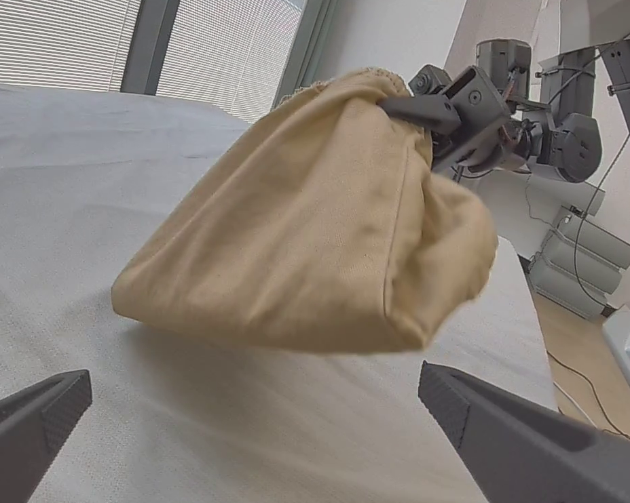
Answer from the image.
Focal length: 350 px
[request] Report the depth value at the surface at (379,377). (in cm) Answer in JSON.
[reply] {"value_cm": 35.0}
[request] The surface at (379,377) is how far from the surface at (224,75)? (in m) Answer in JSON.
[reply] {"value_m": 1.741}
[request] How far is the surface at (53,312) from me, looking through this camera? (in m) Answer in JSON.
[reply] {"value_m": 0.237}
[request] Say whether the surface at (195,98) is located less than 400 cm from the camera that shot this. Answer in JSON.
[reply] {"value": true}
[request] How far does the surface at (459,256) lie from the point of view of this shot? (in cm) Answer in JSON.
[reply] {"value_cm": 15.7}
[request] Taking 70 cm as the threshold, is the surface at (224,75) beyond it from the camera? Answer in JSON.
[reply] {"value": true}
